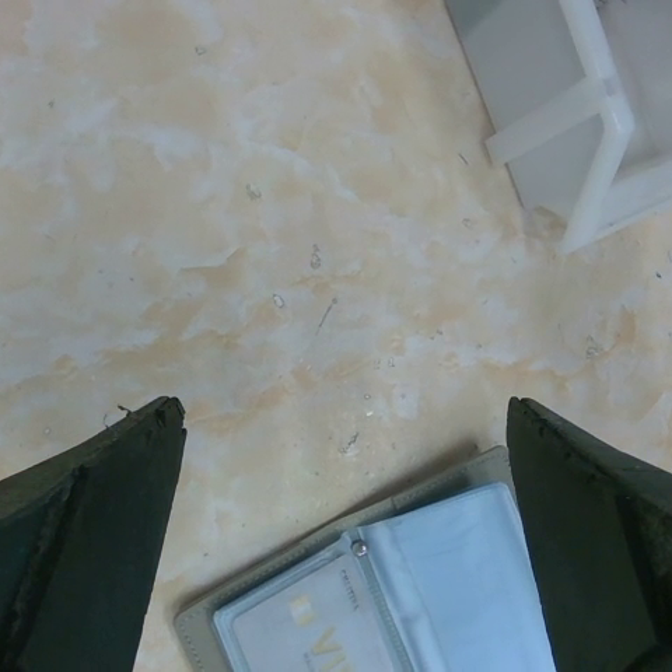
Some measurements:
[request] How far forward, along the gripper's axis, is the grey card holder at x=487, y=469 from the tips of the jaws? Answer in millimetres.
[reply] Roughly 48 mm.
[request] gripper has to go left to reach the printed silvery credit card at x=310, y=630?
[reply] Yes.
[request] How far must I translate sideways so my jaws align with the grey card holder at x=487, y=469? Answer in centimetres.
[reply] Right: 6.5 cm.
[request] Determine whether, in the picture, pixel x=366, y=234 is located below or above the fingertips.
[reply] Above.
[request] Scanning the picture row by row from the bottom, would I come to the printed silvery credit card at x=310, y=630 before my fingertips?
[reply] Yes.
